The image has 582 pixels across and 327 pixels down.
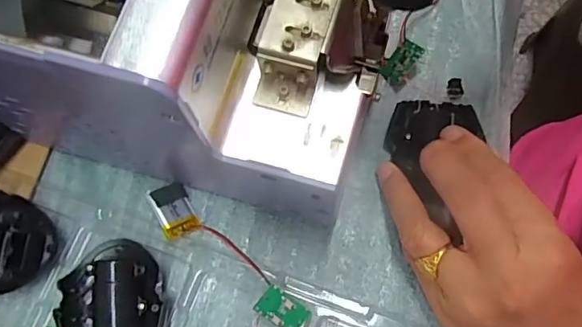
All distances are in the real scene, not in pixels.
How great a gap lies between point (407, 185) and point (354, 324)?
79mm

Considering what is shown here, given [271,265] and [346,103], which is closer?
[346,103]

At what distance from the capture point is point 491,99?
30.0 centimetres

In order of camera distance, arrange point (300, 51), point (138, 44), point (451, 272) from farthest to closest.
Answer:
1. point (451, 272)
2. point (300, 51)
3. point (138, 44)

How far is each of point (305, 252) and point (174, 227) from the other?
0.074 meters

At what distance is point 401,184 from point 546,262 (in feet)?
0.275

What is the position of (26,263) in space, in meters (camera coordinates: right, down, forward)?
(-0.135, 0.052, 0.269)

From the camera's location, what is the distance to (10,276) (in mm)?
268

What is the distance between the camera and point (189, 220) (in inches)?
11.23

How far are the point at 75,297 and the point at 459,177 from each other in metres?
0.204

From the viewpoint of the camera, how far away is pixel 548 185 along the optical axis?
37.5 centimetres

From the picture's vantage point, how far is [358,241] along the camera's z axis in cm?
28.4

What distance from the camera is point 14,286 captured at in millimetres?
269

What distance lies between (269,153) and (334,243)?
0.296 ft

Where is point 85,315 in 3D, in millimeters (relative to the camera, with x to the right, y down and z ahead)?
(-105, 78, 266)

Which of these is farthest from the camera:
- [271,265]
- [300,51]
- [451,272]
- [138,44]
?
[271,265]

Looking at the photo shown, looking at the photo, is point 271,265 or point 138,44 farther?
point 271,265

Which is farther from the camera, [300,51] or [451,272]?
[451,272]

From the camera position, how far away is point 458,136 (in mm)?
263

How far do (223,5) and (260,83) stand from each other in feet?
0.162

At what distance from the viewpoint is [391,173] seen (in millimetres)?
275

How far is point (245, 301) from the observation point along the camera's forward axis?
0.274 metres

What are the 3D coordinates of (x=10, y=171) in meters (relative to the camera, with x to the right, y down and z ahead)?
(-0.158, 0.005, 0.299)
